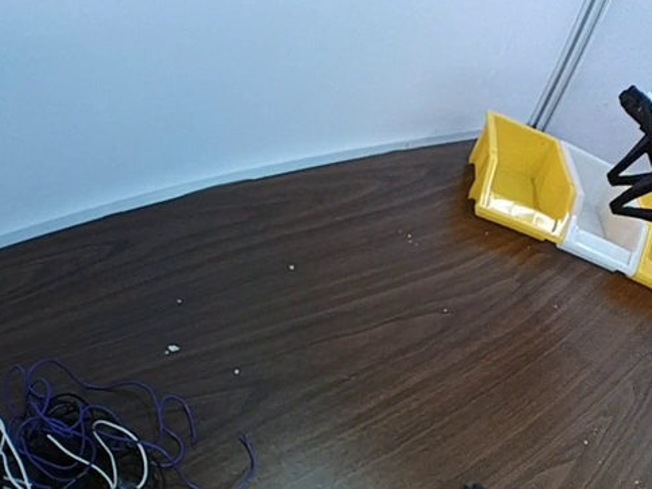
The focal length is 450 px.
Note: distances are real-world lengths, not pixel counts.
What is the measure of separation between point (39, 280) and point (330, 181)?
0.339 m

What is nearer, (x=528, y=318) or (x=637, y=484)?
(x=637, y=484)

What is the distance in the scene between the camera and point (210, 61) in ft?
1.362

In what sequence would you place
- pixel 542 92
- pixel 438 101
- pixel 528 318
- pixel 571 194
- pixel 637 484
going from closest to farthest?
pixel 637 484, pixel 528 318, pixel 571 194, pixel 438 101, pixel 542 92

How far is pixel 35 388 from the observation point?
0.288 metres

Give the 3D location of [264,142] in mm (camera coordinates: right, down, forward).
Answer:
(-72, -122, 526)

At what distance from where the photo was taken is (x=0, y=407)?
0.881ft

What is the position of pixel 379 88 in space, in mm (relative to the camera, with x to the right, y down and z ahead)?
(70, -202, 563)

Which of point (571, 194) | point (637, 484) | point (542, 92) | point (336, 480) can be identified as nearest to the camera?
point (336, 480)

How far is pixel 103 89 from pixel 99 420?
29.1cm

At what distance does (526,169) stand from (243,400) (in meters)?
0.535

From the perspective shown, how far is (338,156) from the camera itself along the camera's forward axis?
58.0 centimetres

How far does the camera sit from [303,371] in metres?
0.354

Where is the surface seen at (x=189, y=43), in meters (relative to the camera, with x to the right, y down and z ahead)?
(-0.126, -0.193, 0.390)

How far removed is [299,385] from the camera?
1.128ft

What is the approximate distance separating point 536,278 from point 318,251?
0.261 metres

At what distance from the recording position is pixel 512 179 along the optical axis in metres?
0.629

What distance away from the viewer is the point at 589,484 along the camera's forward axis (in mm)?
321

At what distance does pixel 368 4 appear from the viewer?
463 millimetres

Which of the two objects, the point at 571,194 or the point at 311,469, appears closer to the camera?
the point at 311,469

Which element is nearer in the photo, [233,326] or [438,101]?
[233,326]

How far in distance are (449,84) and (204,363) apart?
0.518 metres

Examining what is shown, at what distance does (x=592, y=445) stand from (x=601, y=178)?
419 mm
